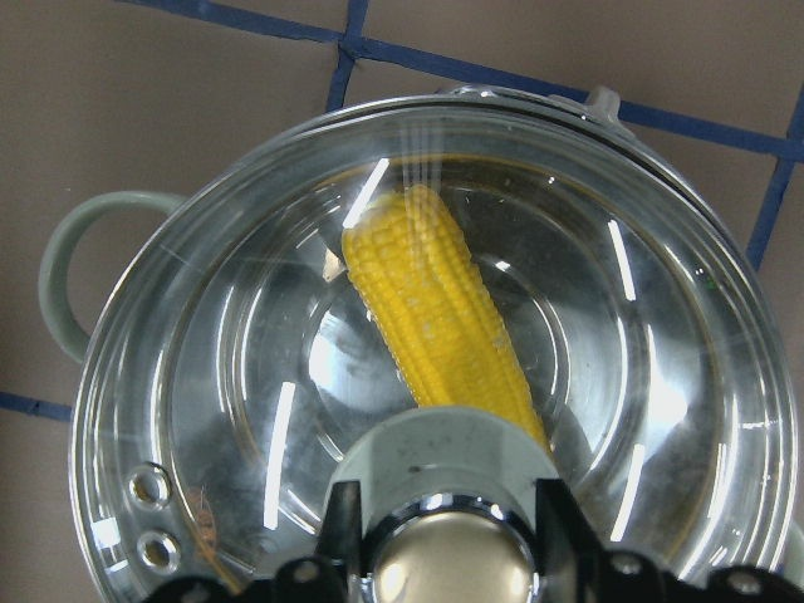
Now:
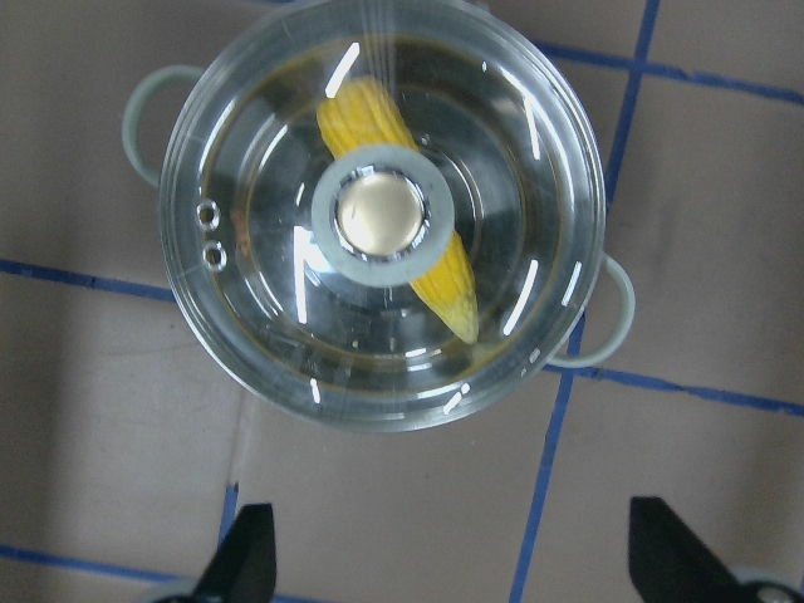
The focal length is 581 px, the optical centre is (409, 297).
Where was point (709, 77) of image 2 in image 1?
out of view
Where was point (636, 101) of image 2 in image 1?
[782, 199]
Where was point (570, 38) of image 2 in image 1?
[699, 107]
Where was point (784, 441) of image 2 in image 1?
out of view
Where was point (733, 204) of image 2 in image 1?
out of view
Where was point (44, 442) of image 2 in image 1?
out of view
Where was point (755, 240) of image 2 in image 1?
out of view
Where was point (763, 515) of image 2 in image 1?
out of view
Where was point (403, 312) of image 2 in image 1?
hidden
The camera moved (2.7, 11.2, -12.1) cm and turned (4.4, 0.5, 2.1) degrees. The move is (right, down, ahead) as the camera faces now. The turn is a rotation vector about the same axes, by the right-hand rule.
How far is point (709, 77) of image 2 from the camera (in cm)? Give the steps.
Same point in image 1: out of view, so can't triangulate
Estimated depth ≈ 43.8 cm
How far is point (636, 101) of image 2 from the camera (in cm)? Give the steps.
Same point in image 1: (782, 199)
Lens distortion: small
Corrected for the turn = (782, 199) rotated by (-4.4, -0.5, -2.1) degrees = (768, 232)
Shift in x = 768 - 636 = 132 px
Pixels from centre = 768 - 409 = 359 px
Depth = (focal length * move right - pixels from centre * move ahead) / shift = (581 * 2.7 - 359 * (-12.1)) / 132 = (1568.7 - (-4343.9)) / 132 = 5912.6 / 132 = 44.8 cm
